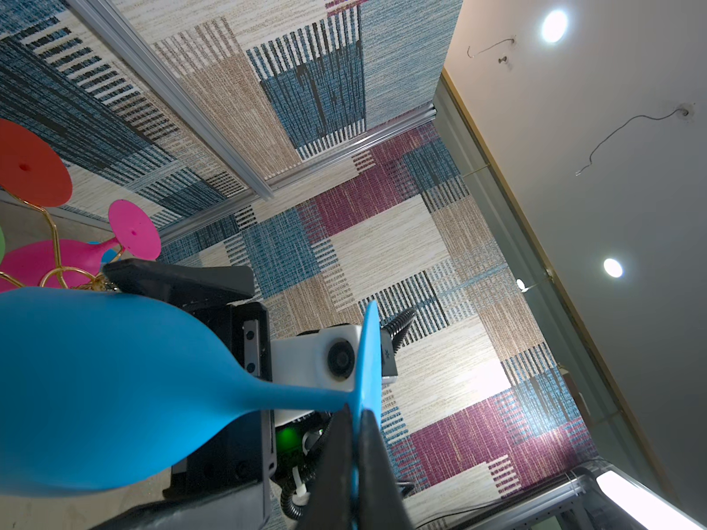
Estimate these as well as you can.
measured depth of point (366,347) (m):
0.110
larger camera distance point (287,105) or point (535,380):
point (535,380)
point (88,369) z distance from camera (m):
0.110
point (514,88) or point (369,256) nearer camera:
point (369,256)
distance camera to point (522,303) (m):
0.811
